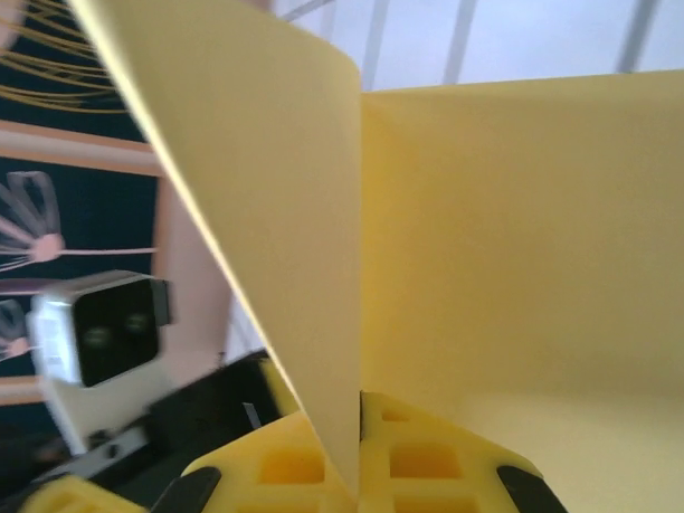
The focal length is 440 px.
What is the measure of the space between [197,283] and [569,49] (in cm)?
59.4

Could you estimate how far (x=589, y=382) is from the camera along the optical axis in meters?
0.10

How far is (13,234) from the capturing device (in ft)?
1.85

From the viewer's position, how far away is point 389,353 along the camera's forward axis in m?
0.11

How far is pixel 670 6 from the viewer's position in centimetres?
14.3

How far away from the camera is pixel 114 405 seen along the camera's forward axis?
198mm

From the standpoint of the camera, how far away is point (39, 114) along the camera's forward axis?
1.775 ft

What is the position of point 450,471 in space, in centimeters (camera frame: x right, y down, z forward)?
(1.7, 3.3, 6.8)

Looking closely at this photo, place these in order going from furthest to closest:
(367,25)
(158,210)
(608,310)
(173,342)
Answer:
(173,342) > (158,210) > (367,25) > (608,310)

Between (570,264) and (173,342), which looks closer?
(570,264)

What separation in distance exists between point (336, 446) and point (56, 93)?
2.078ft

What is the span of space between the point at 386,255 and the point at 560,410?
57mm

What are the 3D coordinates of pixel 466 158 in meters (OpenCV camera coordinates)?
(0.029, -0.022, 0.101)

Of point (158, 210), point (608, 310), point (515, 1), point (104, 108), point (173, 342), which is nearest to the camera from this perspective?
point (608, 310)

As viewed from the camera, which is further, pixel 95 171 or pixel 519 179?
pixel 95 171

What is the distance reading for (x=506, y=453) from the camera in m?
0.07

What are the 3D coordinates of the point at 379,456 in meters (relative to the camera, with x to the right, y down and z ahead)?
(0.006, 0.030, 0.066)

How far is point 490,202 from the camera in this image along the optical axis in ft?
0.33

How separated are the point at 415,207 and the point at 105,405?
17.2cm

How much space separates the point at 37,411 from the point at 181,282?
263 millimetres

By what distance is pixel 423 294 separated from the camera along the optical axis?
4.22 inches

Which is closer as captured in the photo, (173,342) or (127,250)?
(127,250)

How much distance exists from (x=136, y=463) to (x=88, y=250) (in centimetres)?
49.3
